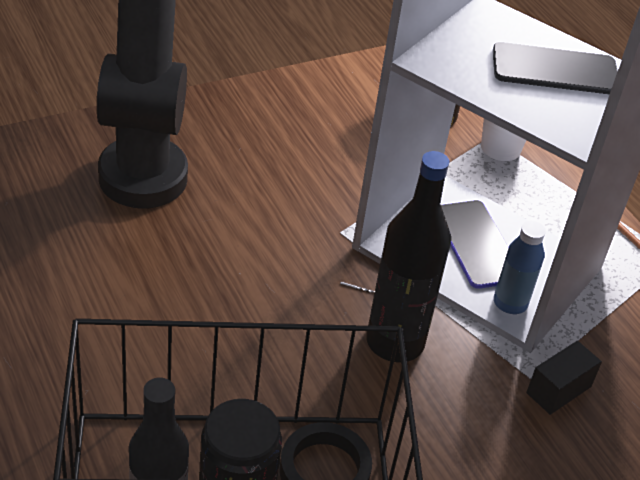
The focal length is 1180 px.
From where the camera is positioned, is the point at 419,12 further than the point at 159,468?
Yes

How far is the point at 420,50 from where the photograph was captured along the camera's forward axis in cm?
140.2

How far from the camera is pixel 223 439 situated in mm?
1200

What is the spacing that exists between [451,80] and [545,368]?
1.193 ft

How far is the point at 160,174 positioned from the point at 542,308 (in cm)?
55.0

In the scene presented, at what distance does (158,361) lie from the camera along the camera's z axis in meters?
1.433

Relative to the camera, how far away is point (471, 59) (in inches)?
55.09

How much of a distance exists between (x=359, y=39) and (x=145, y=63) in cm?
198.5

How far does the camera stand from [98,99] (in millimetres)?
1510

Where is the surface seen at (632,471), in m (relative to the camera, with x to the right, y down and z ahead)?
(0.368, 0.272, 1.387)

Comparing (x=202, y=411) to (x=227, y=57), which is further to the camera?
(x=227, y=57)

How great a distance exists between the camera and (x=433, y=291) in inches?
54.83

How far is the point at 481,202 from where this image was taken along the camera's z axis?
5.467ft

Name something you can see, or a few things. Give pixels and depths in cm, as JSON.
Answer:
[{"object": "box", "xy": [563, 377], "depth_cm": 141.2}, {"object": "bottle", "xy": [521, 269], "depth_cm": 147.3}]

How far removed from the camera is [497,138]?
1.736 m

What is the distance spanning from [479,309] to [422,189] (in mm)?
287

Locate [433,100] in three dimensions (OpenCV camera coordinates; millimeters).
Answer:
(149, -184, 1552)

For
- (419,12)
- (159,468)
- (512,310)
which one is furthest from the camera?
(512,310)
